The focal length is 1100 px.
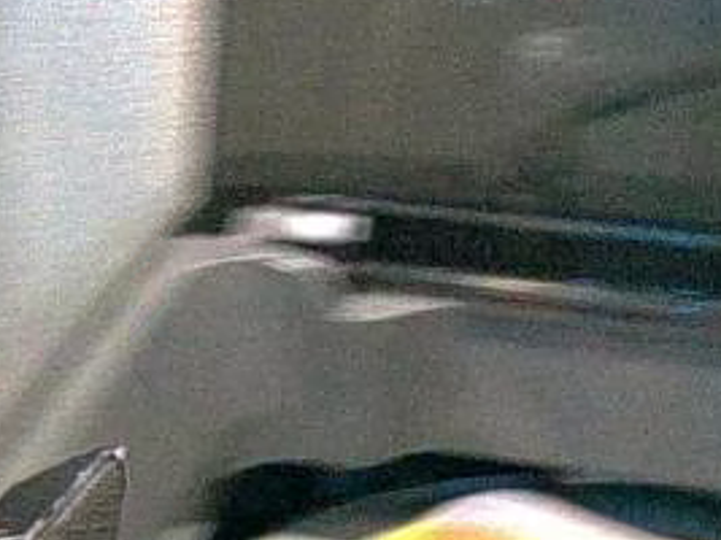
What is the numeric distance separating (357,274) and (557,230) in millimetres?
88

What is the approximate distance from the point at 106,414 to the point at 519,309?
0.589ft

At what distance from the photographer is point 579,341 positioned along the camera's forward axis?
0.458 m

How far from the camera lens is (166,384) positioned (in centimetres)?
42.4

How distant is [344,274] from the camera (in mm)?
486

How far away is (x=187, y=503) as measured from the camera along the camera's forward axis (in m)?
0.437

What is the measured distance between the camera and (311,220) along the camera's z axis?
1.630ft

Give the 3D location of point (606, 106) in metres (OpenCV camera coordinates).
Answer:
(0.102, -0.068, 0.471)

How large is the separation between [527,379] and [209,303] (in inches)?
5.43

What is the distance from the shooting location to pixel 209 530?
441 millimetres

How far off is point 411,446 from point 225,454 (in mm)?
85

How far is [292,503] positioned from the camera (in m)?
0.470

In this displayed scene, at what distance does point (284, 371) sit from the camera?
474 mm

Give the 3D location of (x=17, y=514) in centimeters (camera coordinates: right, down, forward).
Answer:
(-3.0, 2.1, 9.3)

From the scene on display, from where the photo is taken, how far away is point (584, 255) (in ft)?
1.523

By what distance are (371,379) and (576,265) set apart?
0.327 feet

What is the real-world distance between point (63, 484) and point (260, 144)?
1.403ft

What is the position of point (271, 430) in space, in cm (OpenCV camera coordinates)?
(-3.9, 7.0, 47.6)
